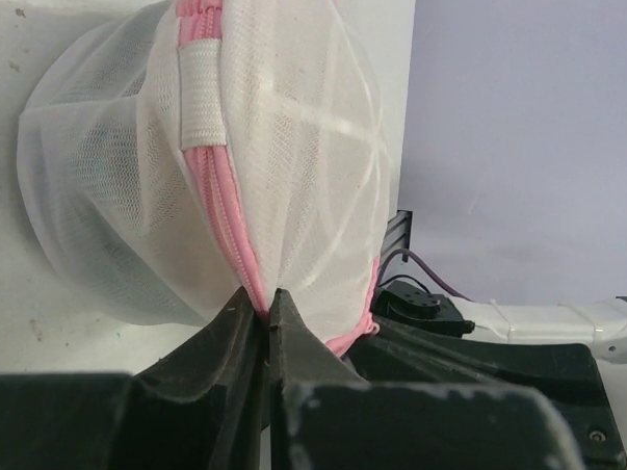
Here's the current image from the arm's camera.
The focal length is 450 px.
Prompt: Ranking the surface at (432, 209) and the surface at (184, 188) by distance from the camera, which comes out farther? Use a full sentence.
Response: Comparing the surface at (184, 188) and the surface at (432, 209), the more distant object is the surface at (432, 209).

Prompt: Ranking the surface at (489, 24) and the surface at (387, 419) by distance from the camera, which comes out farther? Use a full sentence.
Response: Comparing the surface at (387, 419) and the surface at (489, 24), the more distant object is the surface at (489, 24).

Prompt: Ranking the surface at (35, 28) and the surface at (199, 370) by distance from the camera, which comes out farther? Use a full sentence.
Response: Comparing the surface at (199, 370) and the surface at (35, 28), the more distant object is the surface at (35, 28).

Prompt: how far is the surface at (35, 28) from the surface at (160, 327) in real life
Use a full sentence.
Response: The segment joining the surface at (160, 327) and the surface at (35, 28) has a length of 0.186 m.

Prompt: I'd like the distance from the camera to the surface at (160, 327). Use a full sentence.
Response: Relative to the camera, the surface at (160, 327) sits at a depth of 0.294 m.

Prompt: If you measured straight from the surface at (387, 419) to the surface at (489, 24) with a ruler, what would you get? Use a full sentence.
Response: The surface at (489, 24) lies at a distance from the surface at (387, 419) of about 0.734 m.

